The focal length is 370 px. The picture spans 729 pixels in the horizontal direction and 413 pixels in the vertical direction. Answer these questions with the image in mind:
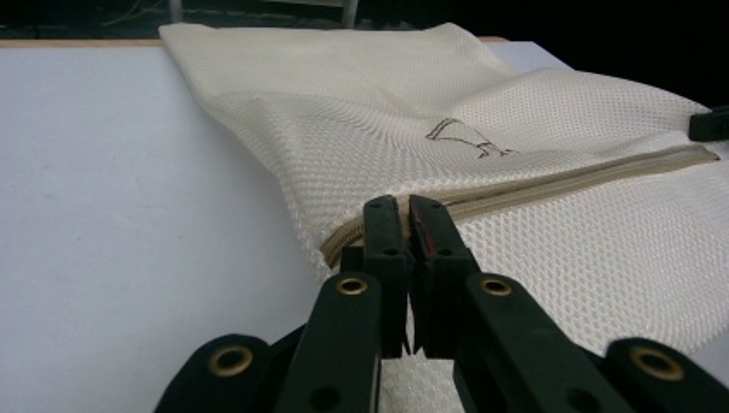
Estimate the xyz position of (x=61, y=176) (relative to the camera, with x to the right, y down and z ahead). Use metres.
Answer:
(-0.189, -0.019, 0.230)

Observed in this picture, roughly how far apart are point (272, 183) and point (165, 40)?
206 mm

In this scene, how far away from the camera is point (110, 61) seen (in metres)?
0.320

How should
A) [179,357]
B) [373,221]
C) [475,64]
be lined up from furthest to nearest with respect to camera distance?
[475,64] > [179,357] > [373,221]

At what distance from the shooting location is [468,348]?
0.073m

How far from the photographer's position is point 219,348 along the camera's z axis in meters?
0.060

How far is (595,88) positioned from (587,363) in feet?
1.227

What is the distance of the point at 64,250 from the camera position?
200 millimetres

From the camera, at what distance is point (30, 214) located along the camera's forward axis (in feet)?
0.686

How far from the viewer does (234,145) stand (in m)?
0.285

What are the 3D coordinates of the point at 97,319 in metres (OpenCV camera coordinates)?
(-0.131, 0.055, 0.181)

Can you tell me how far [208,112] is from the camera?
0.290 meters

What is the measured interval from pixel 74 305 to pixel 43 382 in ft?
0.118

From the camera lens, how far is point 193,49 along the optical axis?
0.348 meters

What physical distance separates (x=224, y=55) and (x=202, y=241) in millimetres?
214

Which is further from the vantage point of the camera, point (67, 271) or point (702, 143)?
point (702, 143)

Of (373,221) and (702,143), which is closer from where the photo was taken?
(373,221)

